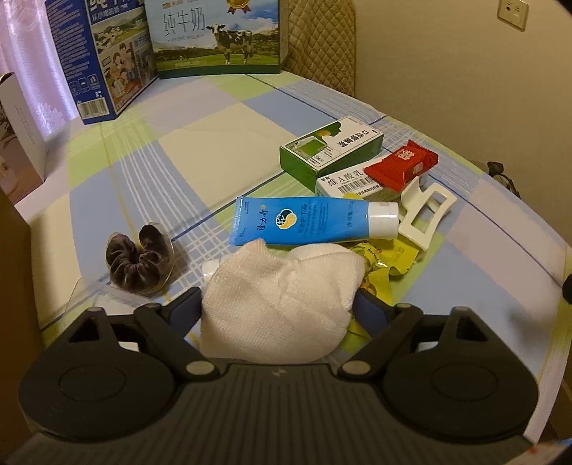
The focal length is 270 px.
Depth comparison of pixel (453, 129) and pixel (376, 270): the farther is pixel (453, 129).
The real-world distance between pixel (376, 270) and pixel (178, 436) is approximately 6.7 in.
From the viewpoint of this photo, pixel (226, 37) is 15.9 in away.
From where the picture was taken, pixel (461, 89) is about 22.5 in away.
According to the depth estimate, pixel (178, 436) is 1.4 in from the camera.
